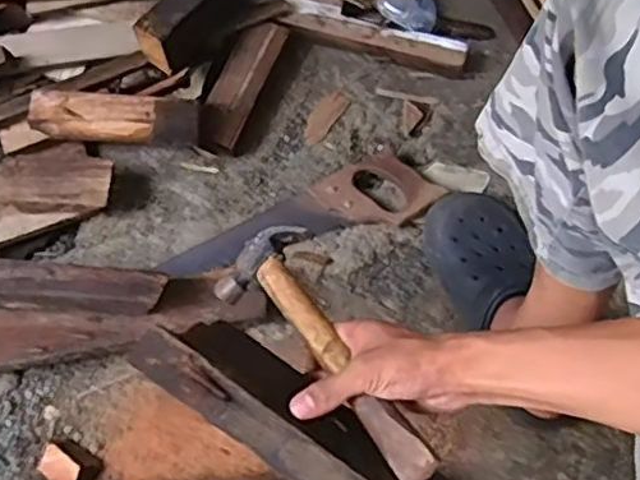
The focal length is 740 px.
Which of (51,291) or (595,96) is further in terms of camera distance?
(51,291)

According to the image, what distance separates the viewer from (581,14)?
1.440 ft

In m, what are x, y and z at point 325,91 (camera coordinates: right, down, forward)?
(0.007, -0.192, 0.943)

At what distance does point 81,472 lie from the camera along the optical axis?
32.68 inches

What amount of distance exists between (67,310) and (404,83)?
1.617 ft

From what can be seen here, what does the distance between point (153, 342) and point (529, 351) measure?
25.6 cm

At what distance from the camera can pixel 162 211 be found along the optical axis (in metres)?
0.91

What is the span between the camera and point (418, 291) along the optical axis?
2.893 feet

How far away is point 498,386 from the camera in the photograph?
50.0cm

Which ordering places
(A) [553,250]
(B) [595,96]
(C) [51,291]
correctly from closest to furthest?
(B) [595,96], (A) [553,250], (C) [51,291]

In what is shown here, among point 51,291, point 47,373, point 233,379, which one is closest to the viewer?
point 233,379

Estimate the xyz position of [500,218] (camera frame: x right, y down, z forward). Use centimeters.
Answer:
(20.5, -2.4, 83.6)

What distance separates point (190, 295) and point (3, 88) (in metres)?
0.39

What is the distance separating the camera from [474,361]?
50.4cm

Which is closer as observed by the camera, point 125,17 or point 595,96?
point 595,96

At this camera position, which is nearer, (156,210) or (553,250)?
(553,250)

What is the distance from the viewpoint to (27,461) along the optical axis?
85.5 cm

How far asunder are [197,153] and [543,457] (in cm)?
53.9

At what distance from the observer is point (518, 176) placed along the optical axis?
638 millimetres

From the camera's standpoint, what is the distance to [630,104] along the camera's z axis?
445 millimetres

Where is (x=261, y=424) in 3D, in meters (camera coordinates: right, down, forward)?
(-0.041, 0.129, 0.523)

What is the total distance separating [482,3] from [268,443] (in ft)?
2.24

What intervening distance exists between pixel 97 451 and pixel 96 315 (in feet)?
0.52
